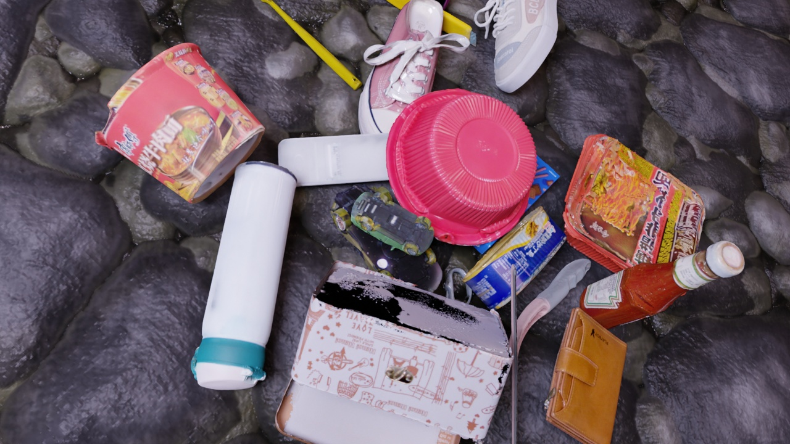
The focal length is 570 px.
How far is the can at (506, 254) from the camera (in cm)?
65.9
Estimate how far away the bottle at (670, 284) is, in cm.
62.1
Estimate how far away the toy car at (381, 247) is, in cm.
63.4
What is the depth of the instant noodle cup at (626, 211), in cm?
72.5
